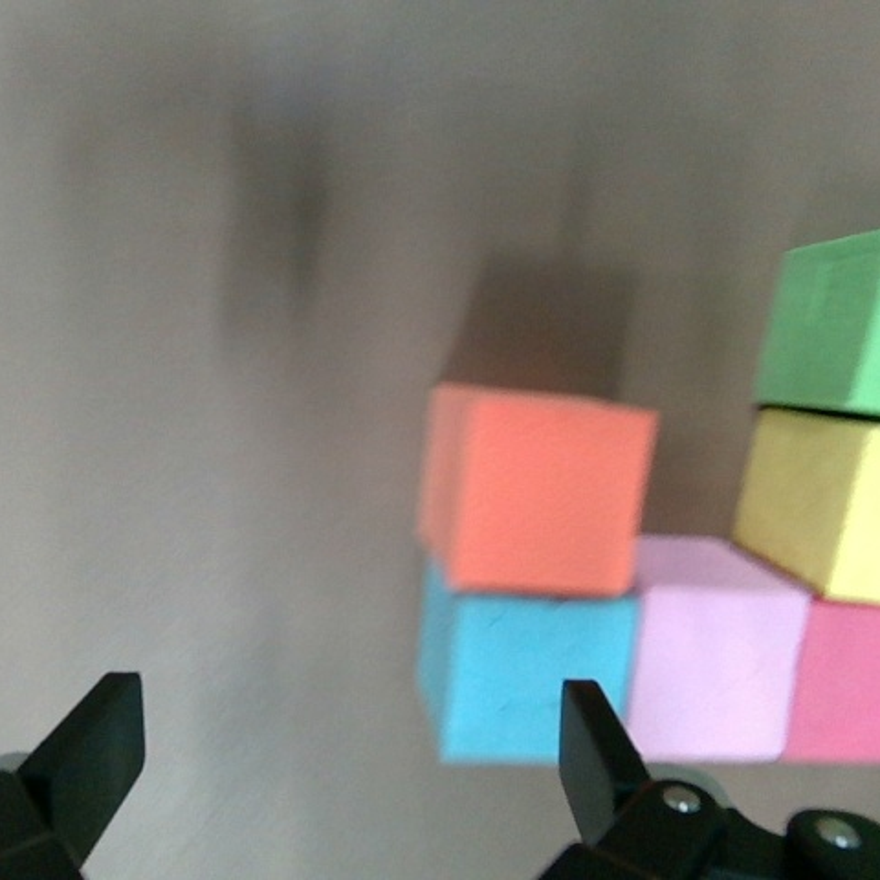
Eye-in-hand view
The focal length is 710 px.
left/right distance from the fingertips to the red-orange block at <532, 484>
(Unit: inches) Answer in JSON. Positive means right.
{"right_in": 2.1}
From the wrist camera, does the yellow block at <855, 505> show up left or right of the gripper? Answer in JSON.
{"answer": "right"}
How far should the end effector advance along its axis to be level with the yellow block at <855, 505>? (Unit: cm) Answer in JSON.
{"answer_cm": 7.6}
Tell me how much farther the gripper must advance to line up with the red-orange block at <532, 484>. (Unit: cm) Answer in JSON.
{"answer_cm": 6.2}
